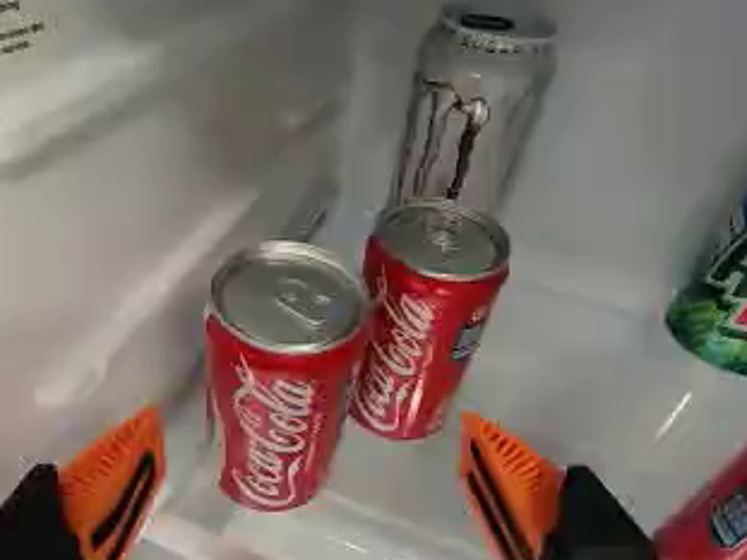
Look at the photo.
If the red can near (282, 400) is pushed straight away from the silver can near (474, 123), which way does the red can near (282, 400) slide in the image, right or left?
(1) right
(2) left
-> 2
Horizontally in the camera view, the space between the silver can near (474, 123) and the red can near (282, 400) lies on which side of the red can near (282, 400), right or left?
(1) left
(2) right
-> 2
